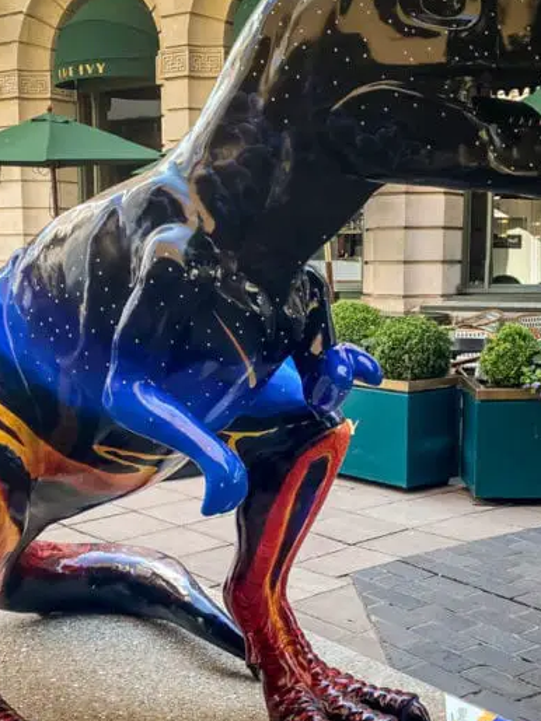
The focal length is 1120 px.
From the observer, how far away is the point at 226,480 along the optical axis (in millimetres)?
2588

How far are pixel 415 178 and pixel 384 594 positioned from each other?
335cm

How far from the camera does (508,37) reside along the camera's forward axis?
2680 millimetres

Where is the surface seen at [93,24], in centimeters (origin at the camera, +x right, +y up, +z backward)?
(-272, 514, -1754)

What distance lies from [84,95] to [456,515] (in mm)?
13561

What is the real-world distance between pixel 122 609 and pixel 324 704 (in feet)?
4.06

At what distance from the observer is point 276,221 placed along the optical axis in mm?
2835

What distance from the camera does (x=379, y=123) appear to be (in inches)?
107

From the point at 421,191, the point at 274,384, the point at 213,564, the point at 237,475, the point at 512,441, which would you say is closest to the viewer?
the point at 237,475

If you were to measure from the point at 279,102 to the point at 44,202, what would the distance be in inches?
649

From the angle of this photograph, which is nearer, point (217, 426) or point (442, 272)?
point (217, 426)

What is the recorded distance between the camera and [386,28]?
2689mm

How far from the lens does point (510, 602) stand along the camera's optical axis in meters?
5.52

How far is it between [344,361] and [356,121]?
0.75m

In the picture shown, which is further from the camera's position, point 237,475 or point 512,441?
point 512,441

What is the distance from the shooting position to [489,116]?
2778 millimetres

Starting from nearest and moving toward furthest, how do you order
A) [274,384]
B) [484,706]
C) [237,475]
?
[237,475]
[274,384]
[484,706]

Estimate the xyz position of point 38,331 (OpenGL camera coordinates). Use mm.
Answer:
(-621, 77, -3013)

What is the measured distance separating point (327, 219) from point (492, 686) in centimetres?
242

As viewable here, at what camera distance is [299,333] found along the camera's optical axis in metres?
3.05

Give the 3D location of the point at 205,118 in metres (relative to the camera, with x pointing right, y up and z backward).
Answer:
(-0.17, 0.63, -2.95)

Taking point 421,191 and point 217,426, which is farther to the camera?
point 421,191

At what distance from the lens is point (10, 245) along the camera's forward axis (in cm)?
1889
